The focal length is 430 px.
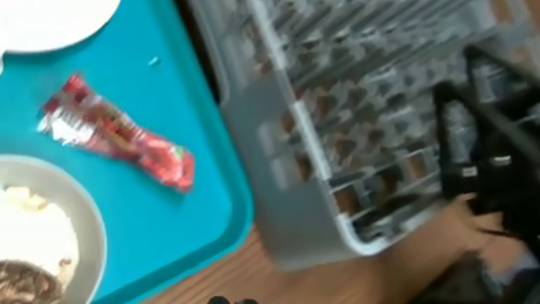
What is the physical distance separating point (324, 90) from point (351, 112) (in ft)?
0.130

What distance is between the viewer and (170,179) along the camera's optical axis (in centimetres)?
34.5

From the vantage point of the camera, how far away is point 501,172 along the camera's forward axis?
0.289m

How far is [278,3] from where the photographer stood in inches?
19.08

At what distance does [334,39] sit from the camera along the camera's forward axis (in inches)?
20.01

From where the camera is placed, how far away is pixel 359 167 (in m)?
0.474

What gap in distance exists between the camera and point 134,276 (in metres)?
0.330

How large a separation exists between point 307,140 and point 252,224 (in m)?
0.111

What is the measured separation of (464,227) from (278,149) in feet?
1.190

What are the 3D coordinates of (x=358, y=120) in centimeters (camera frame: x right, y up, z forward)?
(9.8, 3.5, 49.4)

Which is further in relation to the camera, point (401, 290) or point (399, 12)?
point (399, 12)

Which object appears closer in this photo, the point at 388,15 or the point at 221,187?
the point at 221,187

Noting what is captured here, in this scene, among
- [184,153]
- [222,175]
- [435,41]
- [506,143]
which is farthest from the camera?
[435,41]

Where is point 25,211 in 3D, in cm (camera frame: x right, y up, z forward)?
(-17.3, -4.2, 28.6)

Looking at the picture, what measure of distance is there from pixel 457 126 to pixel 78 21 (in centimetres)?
30.2

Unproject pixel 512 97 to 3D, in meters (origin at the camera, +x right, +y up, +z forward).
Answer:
(0.196, 0.043, 0.364)

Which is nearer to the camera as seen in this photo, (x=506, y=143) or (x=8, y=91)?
(x=506, y=143)

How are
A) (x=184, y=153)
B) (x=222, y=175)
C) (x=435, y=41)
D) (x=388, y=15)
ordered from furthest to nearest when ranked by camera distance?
(x=435, y=41), (x=388, y=15), (x=222, y=175), (x=184, y=153)

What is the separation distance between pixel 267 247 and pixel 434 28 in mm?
410

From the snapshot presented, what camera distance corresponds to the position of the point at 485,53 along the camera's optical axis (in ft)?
1.211

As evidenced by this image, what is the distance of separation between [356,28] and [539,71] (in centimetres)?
30.1

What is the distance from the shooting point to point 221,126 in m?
0.401

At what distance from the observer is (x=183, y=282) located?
356 mm
